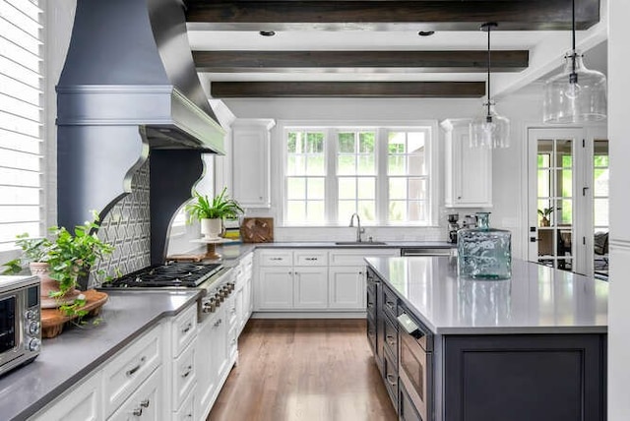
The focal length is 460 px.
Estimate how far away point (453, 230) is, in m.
5.742
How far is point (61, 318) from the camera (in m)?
1.541
